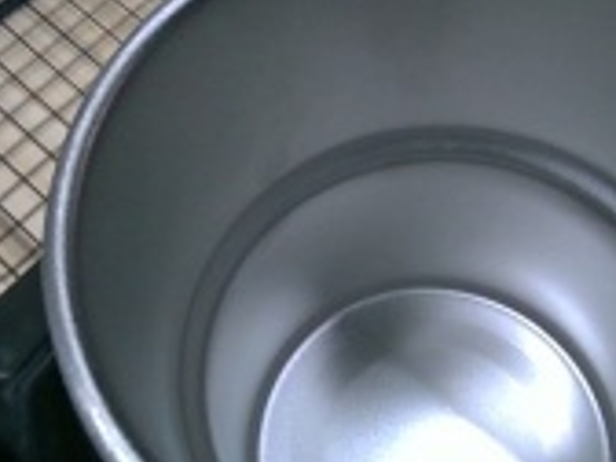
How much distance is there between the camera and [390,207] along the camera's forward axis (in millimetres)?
119

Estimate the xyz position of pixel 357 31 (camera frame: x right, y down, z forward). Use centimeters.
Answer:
(0.6, -2.3, 9.2)

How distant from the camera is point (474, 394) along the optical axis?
0.125 metres

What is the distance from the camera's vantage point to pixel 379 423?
12.5 centimetres

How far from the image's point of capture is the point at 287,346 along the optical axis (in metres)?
0.128

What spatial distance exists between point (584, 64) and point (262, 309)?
2.21 inches

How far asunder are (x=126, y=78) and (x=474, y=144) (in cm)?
5.2

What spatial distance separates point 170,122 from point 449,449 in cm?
6.8

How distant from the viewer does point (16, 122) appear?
309 millimetres

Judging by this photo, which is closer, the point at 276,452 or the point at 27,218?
the point at 276,452

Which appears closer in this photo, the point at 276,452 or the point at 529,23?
the point at 529,23

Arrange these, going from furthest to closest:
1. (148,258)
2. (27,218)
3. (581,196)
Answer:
(27,218)
(581,196)
(148,258)

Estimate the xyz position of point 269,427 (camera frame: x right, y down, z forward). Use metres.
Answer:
(-0.006, 0.030, 0.124)

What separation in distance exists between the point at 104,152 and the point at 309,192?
38 mm

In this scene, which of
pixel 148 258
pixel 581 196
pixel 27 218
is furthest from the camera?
pixel 27 218

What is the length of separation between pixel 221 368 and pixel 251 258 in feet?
0.049

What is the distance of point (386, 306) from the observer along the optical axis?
0.133 m

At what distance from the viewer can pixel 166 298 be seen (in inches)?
3.62

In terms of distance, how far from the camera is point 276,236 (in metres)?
0.111

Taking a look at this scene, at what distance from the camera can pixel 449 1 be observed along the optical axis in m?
0.091

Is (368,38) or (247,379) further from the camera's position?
(247,379)

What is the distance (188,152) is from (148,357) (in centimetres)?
2.3

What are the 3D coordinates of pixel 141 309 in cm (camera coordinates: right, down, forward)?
(-1.7, 0.8, 8.7)
